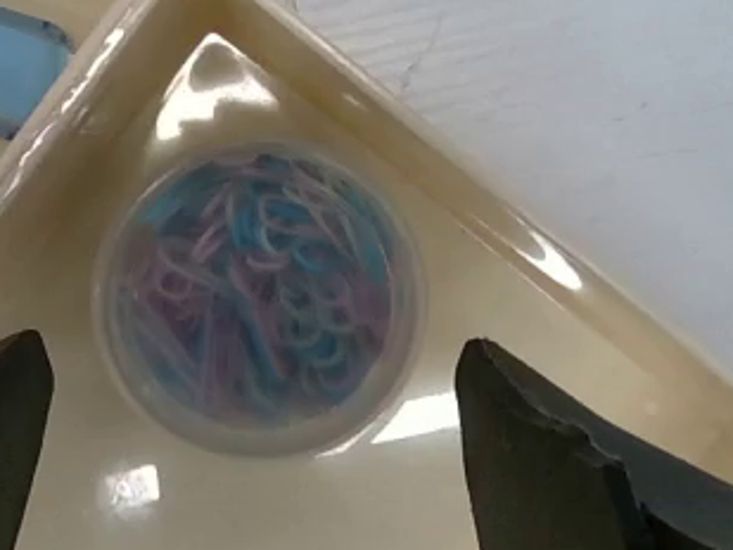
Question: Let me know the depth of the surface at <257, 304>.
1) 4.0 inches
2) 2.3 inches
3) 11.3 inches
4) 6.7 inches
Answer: 4)

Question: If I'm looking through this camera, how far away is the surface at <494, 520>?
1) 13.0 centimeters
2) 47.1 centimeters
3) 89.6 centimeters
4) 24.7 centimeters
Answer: 1)

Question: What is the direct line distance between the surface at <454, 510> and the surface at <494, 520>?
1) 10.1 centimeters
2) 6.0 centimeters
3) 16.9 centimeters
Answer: 1)

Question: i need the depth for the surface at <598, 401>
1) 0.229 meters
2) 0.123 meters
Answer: 1)

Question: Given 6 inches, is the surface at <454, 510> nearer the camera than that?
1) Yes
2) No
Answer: 2)

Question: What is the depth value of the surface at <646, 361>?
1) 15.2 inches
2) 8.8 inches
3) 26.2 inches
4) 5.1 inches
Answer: 2)

